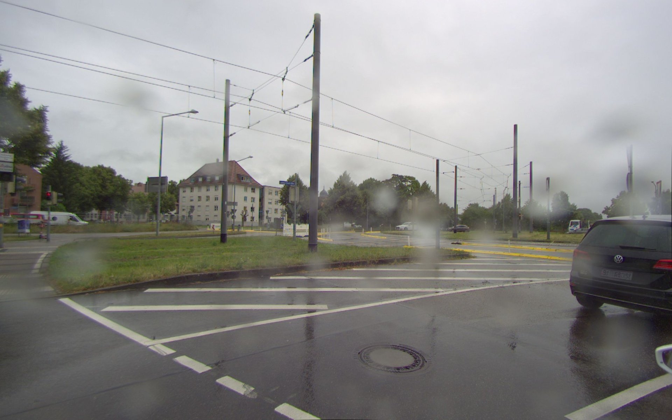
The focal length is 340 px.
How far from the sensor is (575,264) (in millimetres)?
5122

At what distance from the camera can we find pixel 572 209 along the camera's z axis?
73906 mm

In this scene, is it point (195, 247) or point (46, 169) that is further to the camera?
point (46, 169)

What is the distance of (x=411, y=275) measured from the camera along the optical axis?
8231 mm

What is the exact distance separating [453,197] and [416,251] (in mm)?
36866

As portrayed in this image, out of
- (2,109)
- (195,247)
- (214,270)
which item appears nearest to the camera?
(214,270)

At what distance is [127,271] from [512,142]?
2786 cm

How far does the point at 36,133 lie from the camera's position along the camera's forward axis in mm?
22529

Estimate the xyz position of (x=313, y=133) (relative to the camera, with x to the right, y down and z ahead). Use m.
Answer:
(-0.90, -2.76, 12.55)

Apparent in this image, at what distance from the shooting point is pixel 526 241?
21.1 metres

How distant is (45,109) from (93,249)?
56.4ft

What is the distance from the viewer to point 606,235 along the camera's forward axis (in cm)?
489

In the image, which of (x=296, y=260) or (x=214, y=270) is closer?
(x=214, y=270)

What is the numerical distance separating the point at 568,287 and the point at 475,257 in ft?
23.2

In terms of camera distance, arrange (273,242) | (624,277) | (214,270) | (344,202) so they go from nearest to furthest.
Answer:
(624,277) < (214,270) < (273,242) < (344,202)

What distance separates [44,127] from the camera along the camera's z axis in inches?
892

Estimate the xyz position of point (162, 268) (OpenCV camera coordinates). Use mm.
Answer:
(-3677, 1132, 7182)

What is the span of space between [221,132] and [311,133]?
8409 mm

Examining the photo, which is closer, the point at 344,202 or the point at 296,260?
the point at 296,260

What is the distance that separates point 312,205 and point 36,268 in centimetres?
781

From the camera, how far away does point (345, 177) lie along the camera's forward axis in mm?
73632

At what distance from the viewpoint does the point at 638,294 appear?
4.50 meters

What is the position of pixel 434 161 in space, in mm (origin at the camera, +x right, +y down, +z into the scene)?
(3815, -1941, 13644)
